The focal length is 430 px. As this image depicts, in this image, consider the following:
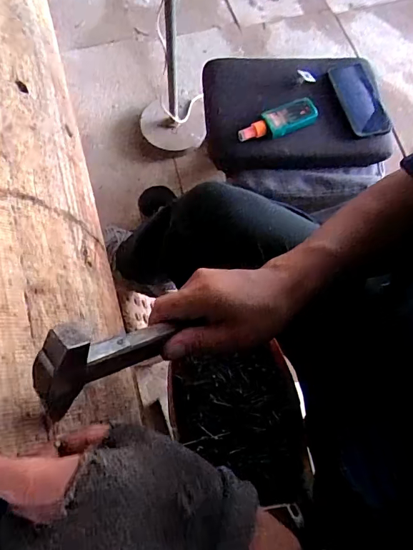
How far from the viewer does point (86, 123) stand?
1.12m

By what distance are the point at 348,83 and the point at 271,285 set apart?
62.9 cm

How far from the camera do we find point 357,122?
2.639 ft

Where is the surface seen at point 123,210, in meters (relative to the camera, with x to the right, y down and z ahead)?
(-0.199, -0.156, 1.030)

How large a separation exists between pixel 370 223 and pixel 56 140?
1.168 ft

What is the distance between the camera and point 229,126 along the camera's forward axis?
31.07 inches

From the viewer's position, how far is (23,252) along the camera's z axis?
0.37 metres

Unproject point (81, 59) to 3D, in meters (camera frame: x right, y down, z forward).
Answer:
(-0.345, -0.592, 1.174)

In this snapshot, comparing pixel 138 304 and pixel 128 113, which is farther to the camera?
pixel 128 113

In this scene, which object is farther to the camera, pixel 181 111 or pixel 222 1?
pixel 222 1

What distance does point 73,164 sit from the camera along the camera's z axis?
52.2 centimetres

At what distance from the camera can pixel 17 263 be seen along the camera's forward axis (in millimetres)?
360

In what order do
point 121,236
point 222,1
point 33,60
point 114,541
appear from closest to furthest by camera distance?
point 114,541 < point 33,60 < point 121,236 < point 222,1

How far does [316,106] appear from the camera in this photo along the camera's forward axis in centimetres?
79.3

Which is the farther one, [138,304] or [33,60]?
[138,304]

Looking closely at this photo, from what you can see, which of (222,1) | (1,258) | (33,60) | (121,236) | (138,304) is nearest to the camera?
(1,258)

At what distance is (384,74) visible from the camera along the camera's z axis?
4.090 ft

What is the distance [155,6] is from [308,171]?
2.709 ft

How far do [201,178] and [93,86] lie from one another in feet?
1.30

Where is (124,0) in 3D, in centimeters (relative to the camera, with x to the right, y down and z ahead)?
(-24.1, -81.1, 126.1)

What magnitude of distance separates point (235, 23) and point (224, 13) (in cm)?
4.2

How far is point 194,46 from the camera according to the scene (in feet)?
4.03

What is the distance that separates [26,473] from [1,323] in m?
0.14
